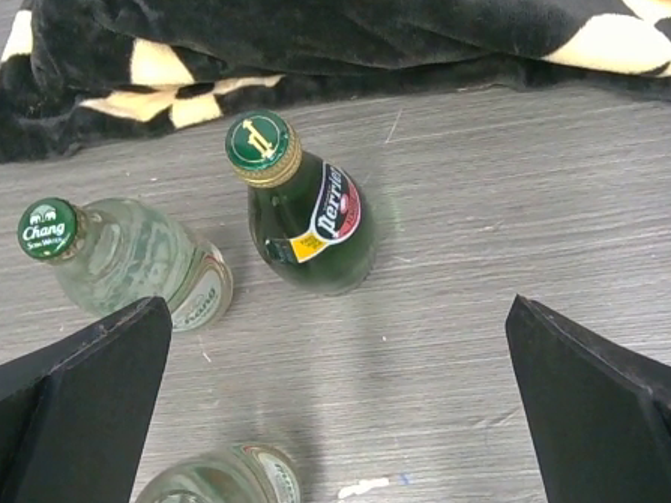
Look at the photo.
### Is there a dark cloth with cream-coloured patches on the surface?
Yes, a dark cloth with cream patches lies along the far edge of the view.

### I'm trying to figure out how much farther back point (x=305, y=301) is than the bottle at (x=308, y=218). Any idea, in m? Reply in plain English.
About 0.128 m.

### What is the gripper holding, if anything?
Nothing; its jaws are empty.

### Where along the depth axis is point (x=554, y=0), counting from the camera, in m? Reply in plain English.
About 0.331 m from the camera.

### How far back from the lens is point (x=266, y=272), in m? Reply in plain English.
0.404 m, roughly.

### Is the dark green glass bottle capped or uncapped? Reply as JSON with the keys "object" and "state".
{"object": "dark green glass bottle", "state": "capped"}

